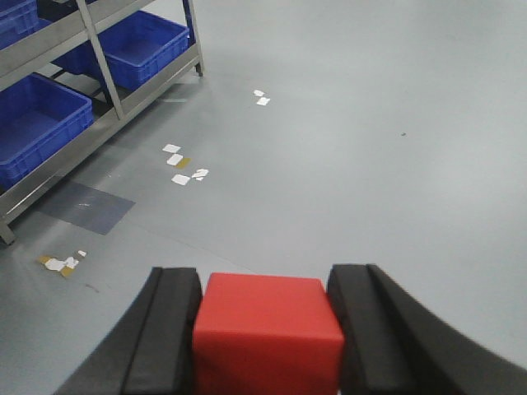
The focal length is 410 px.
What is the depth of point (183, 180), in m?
1.597
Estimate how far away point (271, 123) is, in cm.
182.2
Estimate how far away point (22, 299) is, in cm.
126.4
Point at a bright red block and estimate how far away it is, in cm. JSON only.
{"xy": [268, 332], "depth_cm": 9.6}
